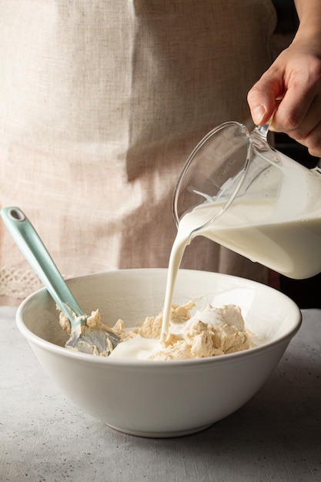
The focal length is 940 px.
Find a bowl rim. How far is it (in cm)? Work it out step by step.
Pixel: (158, 363)
Opposite edges: (20, 330), (299, 326)
Size in pixels = √((299 − 20)² + (330 − 326)²) = 279 px
Physical size ≈ 27.2 cm
Distance from the camera = focal length × physical size ÷ size in pixels = 940 × 27.2 ÷ 279 = 91.6 cm
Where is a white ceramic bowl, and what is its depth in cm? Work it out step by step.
Pixel: (160, 382)
Opposite edges: (35, 354), (287, 345)
Size in pixels = √((287 − 35)² + (354 − 345)²) = 252 px
Physical size ≈ 25.1 cm
Distance from the camera = focal length × physical size ÷ size in pixels = 940 × 25.1 ÷ 252 = 93.6 cm
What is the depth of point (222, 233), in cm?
101.7
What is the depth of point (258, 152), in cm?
101.5
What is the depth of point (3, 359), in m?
1.153
